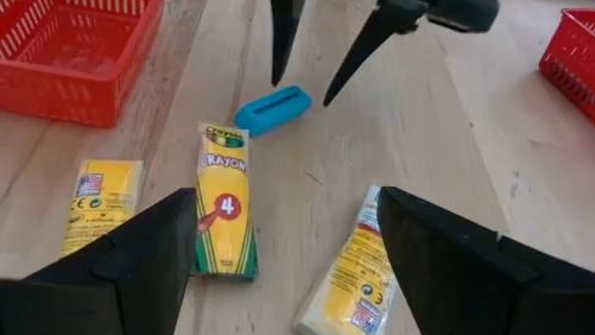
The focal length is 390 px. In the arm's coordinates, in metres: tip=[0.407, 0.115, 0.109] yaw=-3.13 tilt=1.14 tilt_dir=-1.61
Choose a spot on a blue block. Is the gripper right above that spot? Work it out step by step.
Blue block: pixel (278, 108)
Going straight down, the gripper lands at: (249, 332)
Offset right in the picture ~ 0.019 m
Offset up in the picture ~ 0.144 m
Picture right, in the arm's axes = (cos(yaw), sin(yaw)) = (cos(-3.13), sin(-3.13)) = (-1.000, -0.012)
Picture up, in the arm's axes = (-sin(yaw), cos(yaw)) = (0.012, -1.000)
Move = offset right * picture right + offset up * picture up = 0.019 * (-1.000, -0.012) + 0.144 * (0.012, -1.000) = (-0.017, -0.144) m
Goal = tip + move = (0.407, 0.115) + (-0.017, -0.144) = (0.390, -0.029) m
Distance to move = sqrt((-0.017)**2 + (-0.144)**2) = 0.145 m
Lined up (within 0.02 m)? 0.145 >= 0.02, so no
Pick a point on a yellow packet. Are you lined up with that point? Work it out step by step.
Yellow packet: pixel (107, 191)
Going straight down, the gripper lands at: (249, 332)
Offset right in the picture ~ -0.077 m
Offset up in the picture ~ 0.057 m
Picture right, in the arm's axes = (cos(yaw), sin(yaw)) = (cos(-3.13), sin(-3.13)) = (-1.000, -0.012)
Picture up, in the arm's axes = (-sin(yaw), cos(yaw)) = (0.012, -1.000)
Move = offset right * picture right + offset up * picture up = -0.077 * (-1.000, -0.012) + 0.057 * (0.012, -1.000) = (0.078, -0.056) m
Goal = tip + move = (0.407, 0.115) + (0.078, -0.056) = (0.485, 0.059) m
Distance to move = sqrt(0.078**2 + (-0.056)**2) = 0.096 m
Lined up (within 0.02 m)? 0.096 >= 0.02, so no
